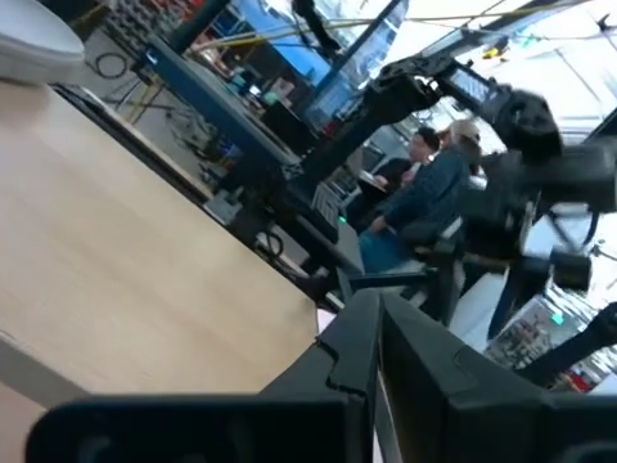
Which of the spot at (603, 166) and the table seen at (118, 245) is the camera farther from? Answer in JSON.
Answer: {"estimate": "spot at (603, 166)"}
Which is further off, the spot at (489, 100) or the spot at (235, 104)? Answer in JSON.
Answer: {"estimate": "spot at (235, 104)"}
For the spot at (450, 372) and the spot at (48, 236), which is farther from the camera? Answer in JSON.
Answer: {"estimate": "spot at (48, 236)"}
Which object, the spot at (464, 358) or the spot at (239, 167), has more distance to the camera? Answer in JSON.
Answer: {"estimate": "spot at (239, 167)"}
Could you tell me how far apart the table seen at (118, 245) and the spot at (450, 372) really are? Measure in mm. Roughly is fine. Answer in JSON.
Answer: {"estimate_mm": 178}
